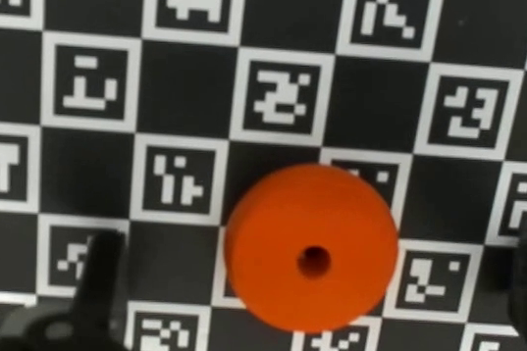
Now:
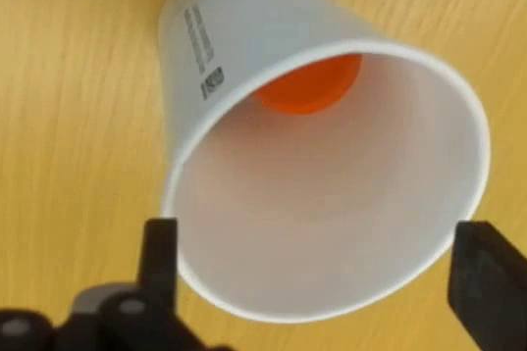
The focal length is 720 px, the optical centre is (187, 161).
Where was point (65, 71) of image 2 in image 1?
out of view
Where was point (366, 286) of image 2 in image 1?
out of view
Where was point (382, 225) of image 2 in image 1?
out of view
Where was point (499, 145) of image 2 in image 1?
out of view
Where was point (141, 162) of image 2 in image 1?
out of view
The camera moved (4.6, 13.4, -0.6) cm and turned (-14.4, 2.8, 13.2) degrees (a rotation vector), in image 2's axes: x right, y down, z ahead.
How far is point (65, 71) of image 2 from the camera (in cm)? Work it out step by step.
In image 1: out of view, so can't triangulate
Depth: about 27.0 cm
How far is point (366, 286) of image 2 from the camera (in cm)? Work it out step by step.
In image 1: out of view, so can't triangulate
Depth: about 20.7 cm
